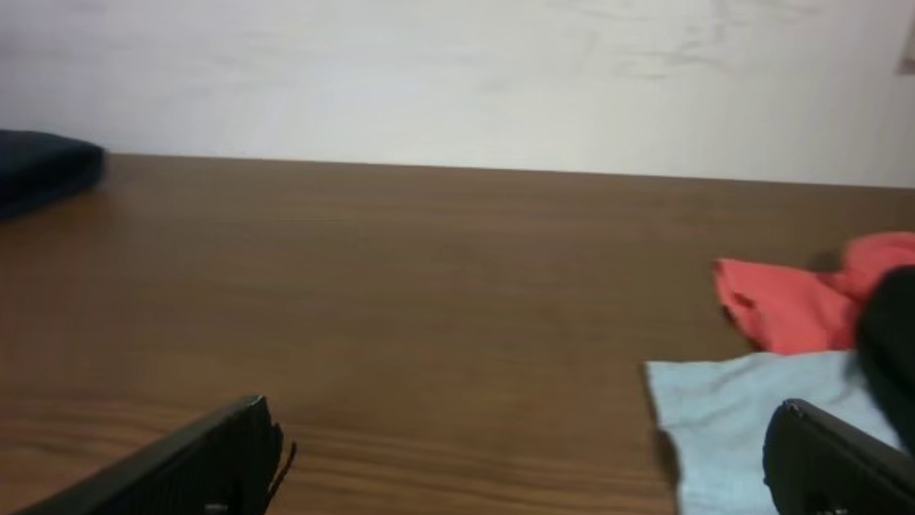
Q1. Is the blue-grey cloth at pixel x=738, y=430 still farther away than 7.7 cm along the line the tool tip is pointing?
A1. Yep.

Q2. How far to the left or right of where the gripper is pointing is the blue-grey cloth at pixel x=738, y=430? I need it in cm.
A2. Right: 12.0 cm.

